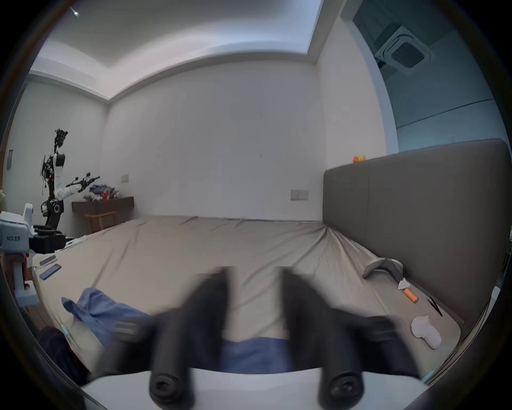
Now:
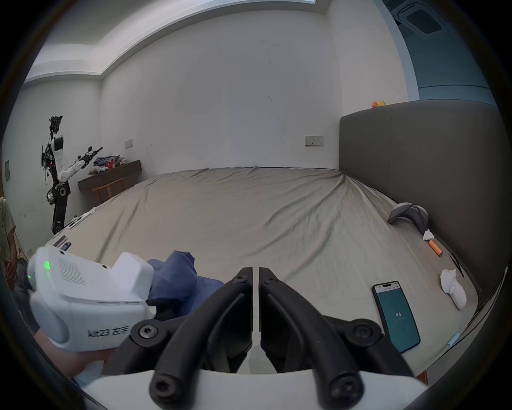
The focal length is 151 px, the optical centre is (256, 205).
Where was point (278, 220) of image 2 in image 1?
[255, 280]
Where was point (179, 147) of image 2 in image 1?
[172, 192]
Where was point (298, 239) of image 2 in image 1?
[271, 299]
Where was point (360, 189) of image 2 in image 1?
[340, 244]
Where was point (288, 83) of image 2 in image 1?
[277, 138]
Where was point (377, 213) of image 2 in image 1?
[352, 268]
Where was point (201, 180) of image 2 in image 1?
[190, 229]
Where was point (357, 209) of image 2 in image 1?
[333, 266]
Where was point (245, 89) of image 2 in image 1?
[237, 143]
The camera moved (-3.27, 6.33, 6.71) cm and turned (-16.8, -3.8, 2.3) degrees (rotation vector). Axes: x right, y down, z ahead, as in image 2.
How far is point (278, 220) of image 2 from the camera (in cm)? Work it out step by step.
Same point in image 1: (255, 280)
Lens distortion: too large to triangulate
Estimated depth ≈ 50.0 cm
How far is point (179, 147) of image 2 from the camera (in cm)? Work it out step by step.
Same point in image 1: (172, 192)
Lens distortion: too large to triangulate
Estimated depth ≈ 139.1 cm
